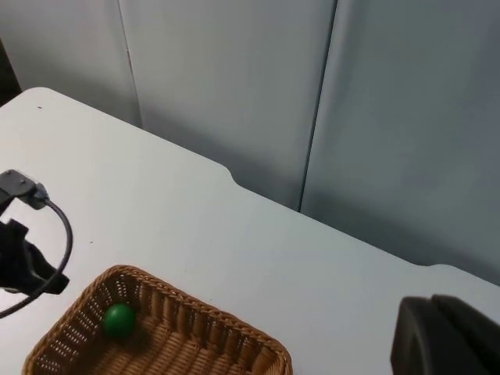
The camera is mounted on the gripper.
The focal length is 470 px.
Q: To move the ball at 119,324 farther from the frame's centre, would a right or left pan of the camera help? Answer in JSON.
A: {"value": "right"}
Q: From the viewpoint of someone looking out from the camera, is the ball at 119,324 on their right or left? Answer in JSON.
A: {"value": "left"}
